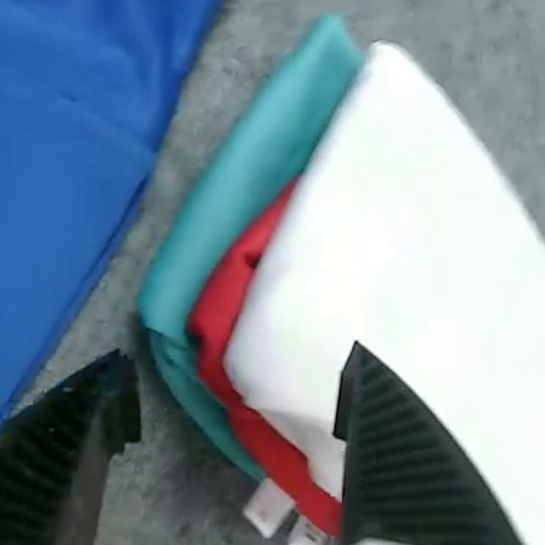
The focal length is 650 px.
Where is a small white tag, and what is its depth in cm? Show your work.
Pixel: (271, 505)
Edges: (253, 494), (282, 521)
Span in the image = √((282 - 253)² + (521 - 494)²) = 40 px
Physical span ≈ 1.4 cm
Distance from the camera = focal length × physical span / span in the image = 650 × 1.4 / 40 = 22.7 cm
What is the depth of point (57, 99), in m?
0.19
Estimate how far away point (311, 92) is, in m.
0.23
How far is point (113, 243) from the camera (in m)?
0.21
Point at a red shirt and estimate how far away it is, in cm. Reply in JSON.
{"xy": [210, 322], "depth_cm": 18.7}
